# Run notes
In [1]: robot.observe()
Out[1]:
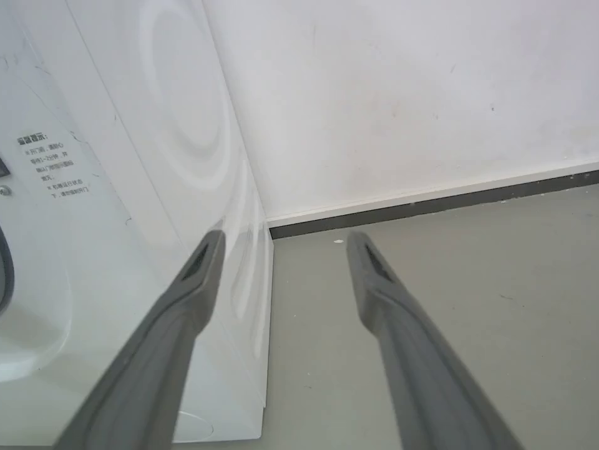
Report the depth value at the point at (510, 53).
Approx. 64.5 cm

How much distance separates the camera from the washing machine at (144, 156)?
Approx. 25.8 cm

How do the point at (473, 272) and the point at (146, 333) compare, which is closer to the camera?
The point at (146, 333)

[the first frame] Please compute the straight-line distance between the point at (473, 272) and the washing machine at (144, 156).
Approx. 66.8 cm

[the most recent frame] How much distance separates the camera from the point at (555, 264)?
Approx. 64.1 cm

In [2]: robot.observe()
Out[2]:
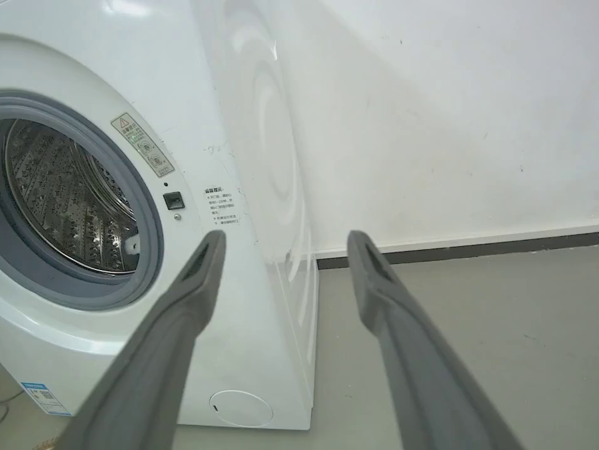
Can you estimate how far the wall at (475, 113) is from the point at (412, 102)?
Approx. 15.4 cm

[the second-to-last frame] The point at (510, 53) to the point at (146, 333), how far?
Approx. 83.7 cm

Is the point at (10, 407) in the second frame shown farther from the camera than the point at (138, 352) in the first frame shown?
Yes

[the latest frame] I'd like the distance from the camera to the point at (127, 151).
Approx. 35.4 cm

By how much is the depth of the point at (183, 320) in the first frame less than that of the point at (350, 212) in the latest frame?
83.9 cm

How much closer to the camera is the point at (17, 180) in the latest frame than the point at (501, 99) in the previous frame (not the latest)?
19.6 cm

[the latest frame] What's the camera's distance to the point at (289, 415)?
Approx. 53.4 cm

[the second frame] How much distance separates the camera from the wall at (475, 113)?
Approx. 76.5 cm

